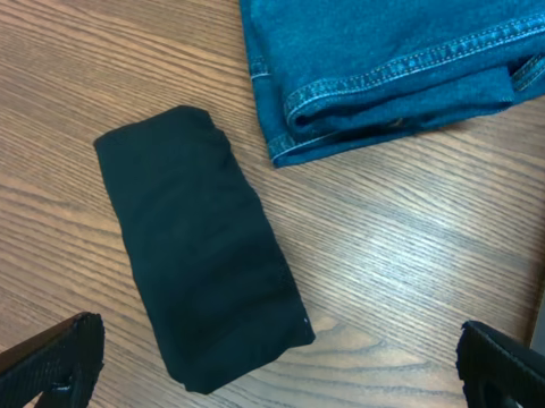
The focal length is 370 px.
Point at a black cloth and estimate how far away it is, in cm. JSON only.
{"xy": [216, 285], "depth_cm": 23.8}
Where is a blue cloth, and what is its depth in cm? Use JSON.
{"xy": [375, 69], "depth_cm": 21.6}
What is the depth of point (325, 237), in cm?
26.9
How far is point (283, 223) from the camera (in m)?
0.27
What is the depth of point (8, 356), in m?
0.07
